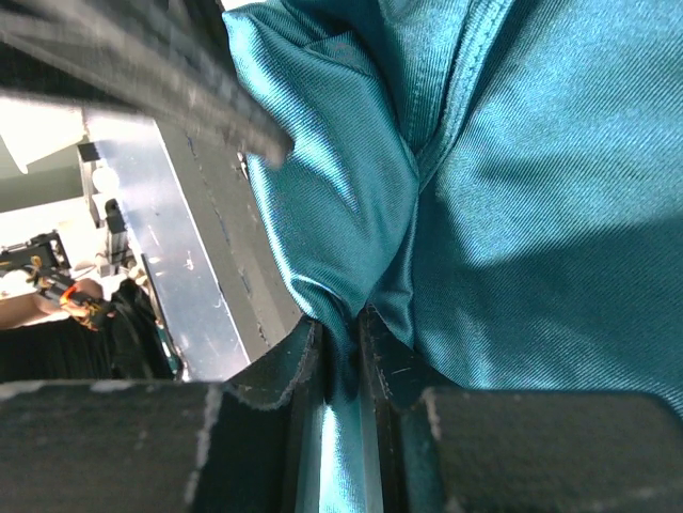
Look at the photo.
Work out how far the cloth at (x=534, y=183) is from the camera's viewpoint.
4.0in.
Distance of the point at (x=647, y=173) from the lens?
3.2in.
How far away from the viewer does the point at (x=335, y=285) sit?
4.8in.
